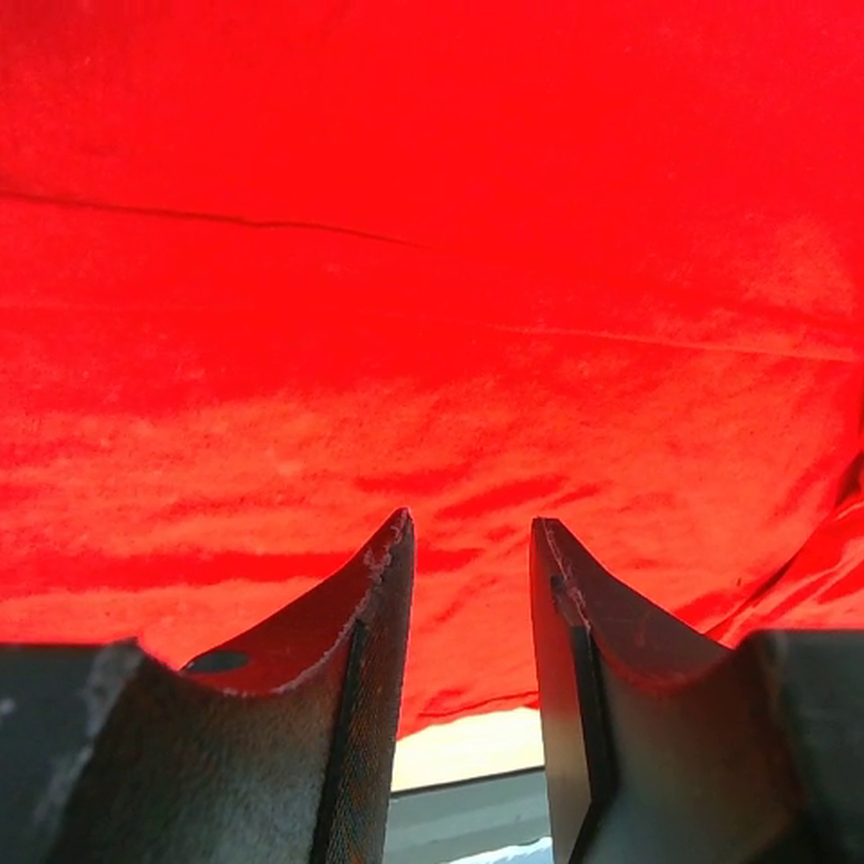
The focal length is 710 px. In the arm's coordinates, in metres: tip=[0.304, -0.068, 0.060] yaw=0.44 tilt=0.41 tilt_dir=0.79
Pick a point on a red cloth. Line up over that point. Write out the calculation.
Red cloth: pixel (692, 279)
Spot straight below the gripper: (404, 389)
Offset right in the picture ≈ 0.083 m
Offset up in the picture ≈ 0.016 m
Picture right, in the arm's axes = (cos(yaw), sin(yaw)) = (cos(0.44), sin(0.44)) = (0.905, 0.426)
Picture up, in the arm's axes = (-sin(yaw), cos(yaw)) = (-0.426, 0.905)
Move = offset right × picture right + offset up × picture up = 0.083 × (0.905, 0.426) + 0.016 × (-0.426, 0.905) = (0.068, 0.050) m
Goal = tip + move = (0.304, -0.068) + (0.068, 0.050) = (0.372, -0.018) m
Length of the move = √(0.068² + 0.050²) = 0.084 m
Already lined up (within 0.02 m)? 0.084 ≥ 0.02, so no
